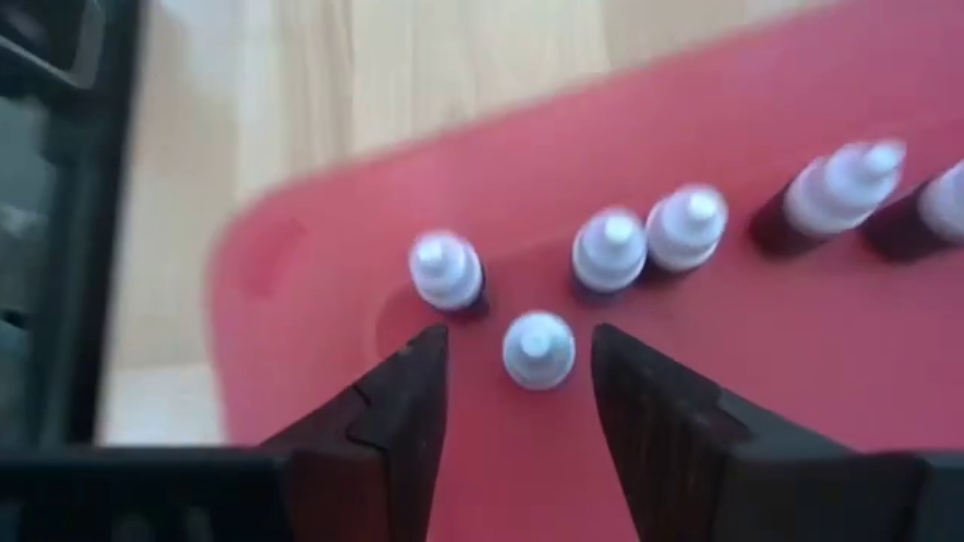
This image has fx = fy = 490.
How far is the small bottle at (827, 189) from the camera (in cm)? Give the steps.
True span ≈ 1.8 cm
Opposite edges: (813, 161), (846, 229)
Apparent span = √((846 - 813)² + (229 - 161)²) = 76 px
Distance = focal length · true span / apparent span = 490 · 1.8 / 76 = 11.6 cm
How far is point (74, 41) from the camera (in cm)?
18.0
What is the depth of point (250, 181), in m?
0.180
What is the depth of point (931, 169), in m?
0.144
